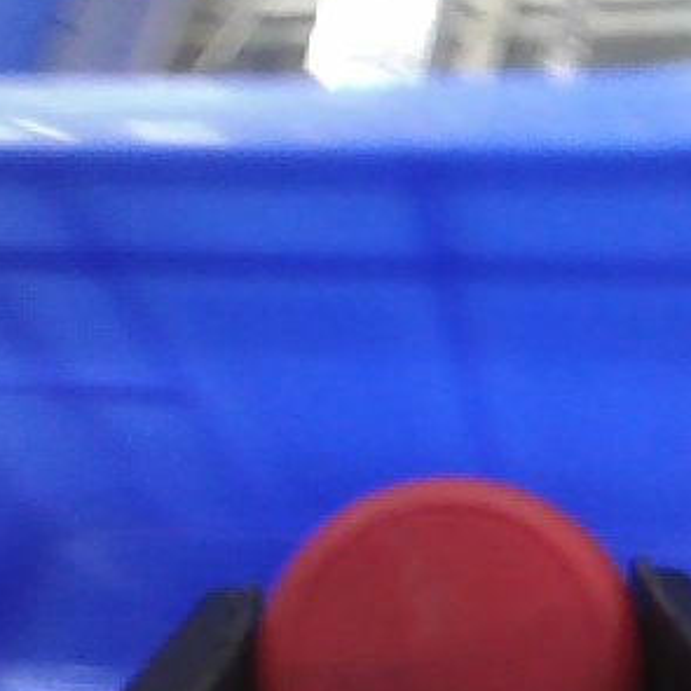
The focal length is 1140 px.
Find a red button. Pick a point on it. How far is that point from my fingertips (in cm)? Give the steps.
Where the fingertips would meet: at (447, 664), depth ≈ 11.7 cm
Red button: at (448, 640), depth ≈ 10.4 cm
Ahead = object depth − fingertip depth = 10.4 − 11.7 = -1.3 cm
Right of the fingertips ≈ 0.0 cm
Down from the fingertips ≈ -0.6 cm
Total distance = √(ahead² + right² + down²) = √((-1.3)² + 0.0² + (-0.6)²) = 1.4 cm
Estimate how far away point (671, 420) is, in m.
0.24
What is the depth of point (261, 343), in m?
0.23
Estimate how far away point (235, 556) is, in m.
0.31
